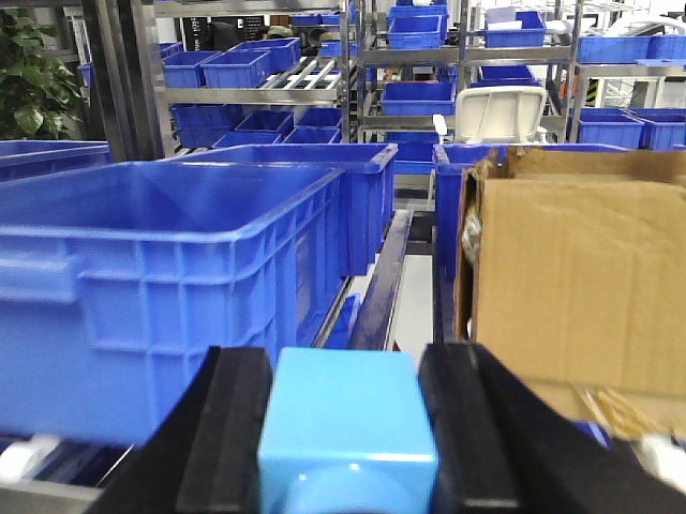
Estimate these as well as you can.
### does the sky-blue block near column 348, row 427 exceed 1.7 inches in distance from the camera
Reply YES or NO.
YES

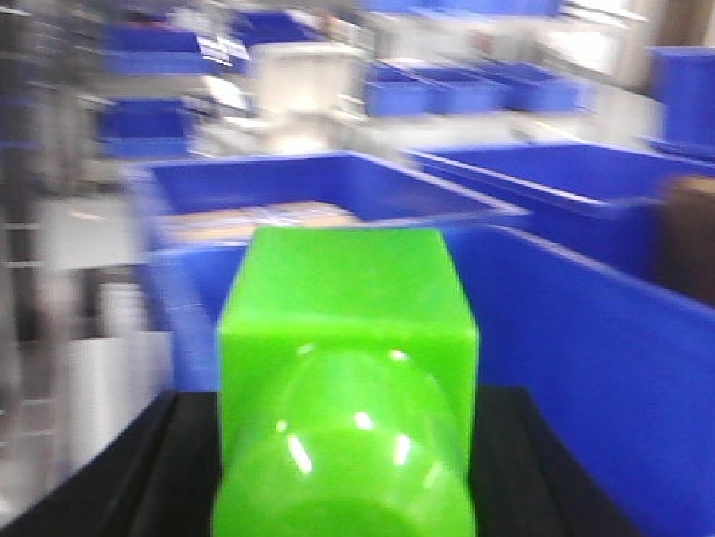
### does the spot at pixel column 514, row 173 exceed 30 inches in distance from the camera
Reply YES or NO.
YES

